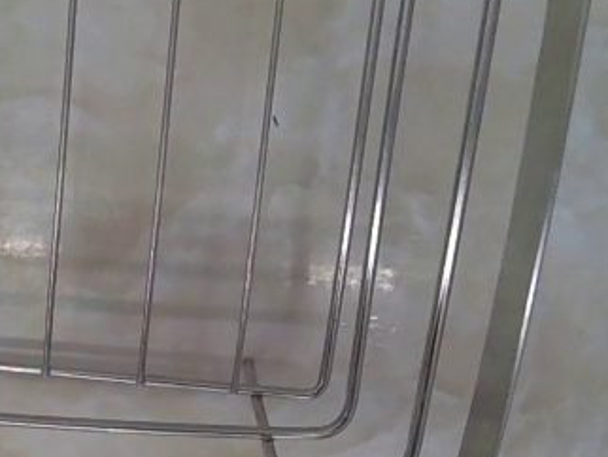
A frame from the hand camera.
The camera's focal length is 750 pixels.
Point (104,199) is at a depth of twenty-four centimetres.
Point (340,204) is at a depth of twenty-six centimetres.
Point (539,197) is at a depth of sixteen centimetres.
Point (325,51) is at a depth of twenty-five centimetres.
Point (65,391) is at a depth of twenty-five centimetres.
Point (153,369) is at a depth of twenty-five centimetres.
From point (65,391) to point (539,197) it is seventeen centimetres.
